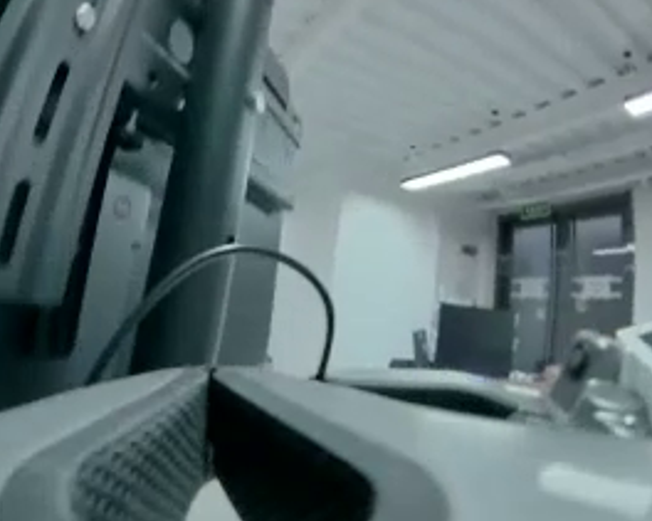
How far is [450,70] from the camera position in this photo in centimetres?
260.3

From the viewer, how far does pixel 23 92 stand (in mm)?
108

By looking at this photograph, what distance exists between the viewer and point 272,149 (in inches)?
14.86

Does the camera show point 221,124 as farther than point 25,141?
Yes

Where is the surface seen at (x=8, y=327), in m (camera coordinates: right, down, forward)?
(-0.170, 0.047, 0.159)

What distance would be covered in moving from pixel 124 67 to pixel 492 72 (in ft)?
9.978

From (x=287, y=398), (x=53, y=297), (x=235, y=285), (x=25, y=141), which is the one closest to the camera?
(x=287, y=398)

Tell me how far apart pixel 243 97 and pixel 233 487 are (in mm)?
201

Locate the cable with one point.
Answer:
(235,250)

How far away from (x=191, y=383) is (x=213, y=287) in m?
0.108

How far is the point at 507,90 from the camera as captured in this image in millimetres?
2791

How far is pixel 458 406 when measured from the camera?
188mm

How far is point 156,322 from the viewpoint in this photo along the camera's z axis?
0.606 feet

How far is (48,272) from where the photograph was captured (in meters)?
0.137

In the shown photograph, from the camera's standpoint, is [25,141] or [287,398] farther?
[25,141]

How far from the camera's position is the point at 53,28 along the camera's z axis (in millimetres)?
113

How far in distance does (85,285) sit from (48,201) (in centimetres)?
8.9

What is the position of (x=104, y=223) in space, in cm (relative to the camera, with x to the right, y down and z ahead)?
(-15.0, -2.2, 22.5)
